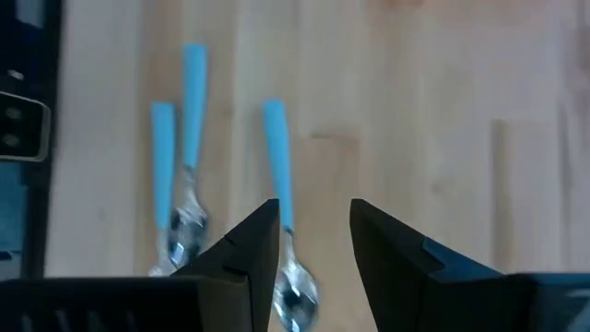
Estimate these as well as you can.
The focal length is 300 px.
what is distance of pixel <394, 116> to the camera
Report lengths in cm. Somewhere near 20.5 centimeters.
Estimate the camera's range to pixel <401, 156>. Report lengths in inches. I'd say 8.0 inches.
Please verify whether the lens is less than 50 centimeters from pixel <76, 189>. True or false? True
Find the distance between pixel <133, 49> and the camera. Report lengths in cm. It's about 22.6 centimeters away.
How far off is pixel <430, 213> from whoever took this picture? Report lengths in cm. Pixel <430, 213> sits about 19.8 centimeters away.
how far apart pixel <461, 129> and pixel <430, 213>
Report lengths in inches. It comes to 2.4 inches.
